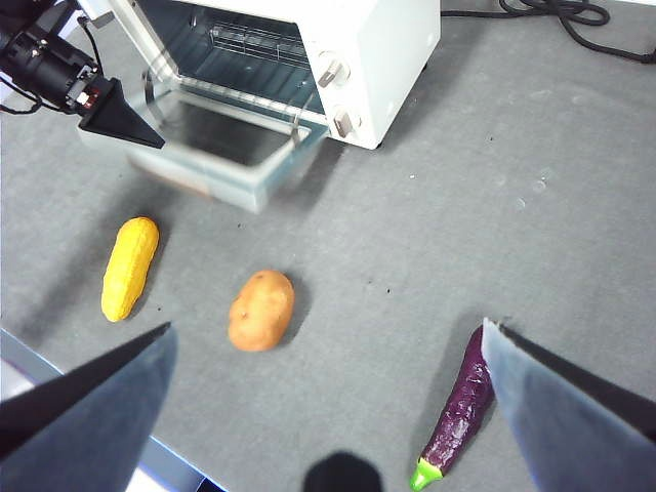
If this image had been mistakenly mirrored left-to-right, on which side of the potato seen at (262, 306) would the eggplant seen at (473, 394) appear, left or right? Left.
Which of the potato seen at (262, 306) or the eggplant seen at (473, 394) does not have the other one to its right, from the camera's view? The eggplant.
